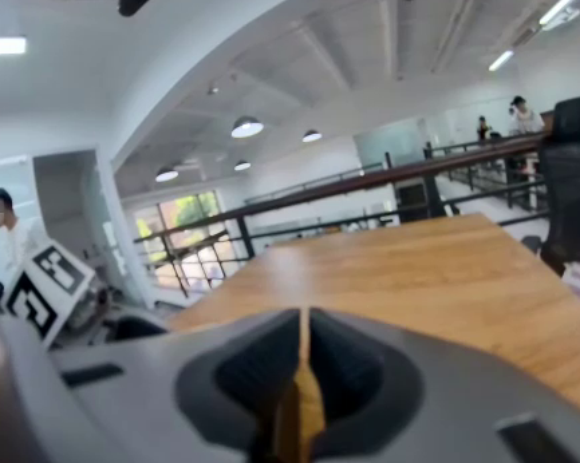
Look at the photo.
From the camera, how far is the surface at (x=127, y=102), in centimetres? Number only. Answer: 181.1
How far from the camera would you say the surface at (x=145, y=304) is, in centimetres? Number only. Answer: 255.8
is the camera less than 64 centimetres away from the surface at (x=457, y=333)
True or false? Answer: true
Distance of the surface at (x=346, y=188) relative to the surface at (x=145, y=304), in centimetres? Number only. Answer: 312.5
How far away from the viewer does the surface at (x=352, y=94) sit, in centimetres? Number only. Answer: 541.1
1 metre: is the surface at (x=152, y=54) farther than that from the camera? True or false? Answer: true
